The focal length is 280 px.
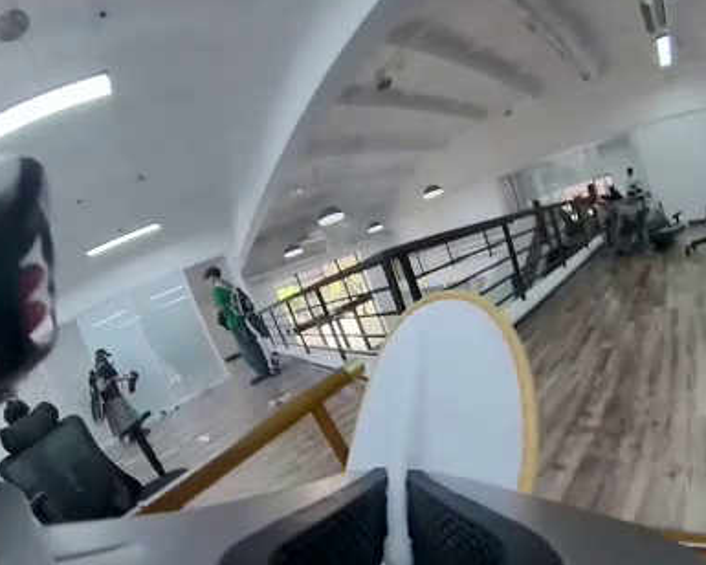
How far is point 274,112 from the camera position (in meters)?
2.301

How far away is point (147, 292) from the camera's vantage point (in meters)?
4.810

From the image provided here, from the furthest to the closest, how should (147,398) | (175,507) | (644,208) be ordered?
(147,398) → (644,208) → (175,507)

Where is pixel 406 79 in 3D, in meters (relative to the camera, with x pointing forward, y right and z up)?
(3.962, 0.714, 3.230)

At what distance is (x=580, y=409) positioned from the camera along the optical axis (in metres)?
0.913

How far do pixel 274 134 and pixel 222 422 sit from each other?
2.979 metres

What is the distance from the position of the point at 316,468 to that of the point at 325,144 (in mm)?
5201

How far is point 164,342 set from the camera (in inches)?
188.98

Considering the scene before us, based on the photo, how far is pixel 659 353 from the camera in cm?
93.3

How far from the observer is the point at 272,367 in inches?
166.54

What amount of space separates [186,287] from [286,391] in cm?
348.6

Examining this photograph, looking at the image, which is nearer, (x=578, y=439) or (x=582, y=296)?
(x=578, y=439)

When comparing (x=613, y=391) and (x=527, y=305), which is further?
(x=527, y=305)

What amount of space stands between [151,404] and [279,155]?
500.2cm

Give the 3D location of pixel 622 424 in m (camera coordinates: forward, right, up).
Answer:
(0.704, 1.094, -0.544)

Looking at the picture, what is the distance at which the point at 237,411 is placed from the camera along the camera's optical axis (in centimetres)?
297.0

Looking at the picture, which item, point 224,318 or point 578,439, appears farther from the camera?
point 224,318

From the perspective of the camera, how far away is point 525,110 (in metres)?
5.062

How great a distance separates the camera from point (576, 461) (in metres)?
0.683

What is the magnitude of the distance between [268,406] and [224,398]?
1506mm

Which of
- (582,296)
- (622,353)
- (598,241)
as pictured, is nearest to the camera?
(622,353)

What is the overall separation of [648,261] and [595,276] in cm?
77.0

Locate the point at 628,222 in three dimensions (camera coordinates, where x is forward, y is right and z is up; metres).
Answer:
(2.655, 3.588, 0.993)
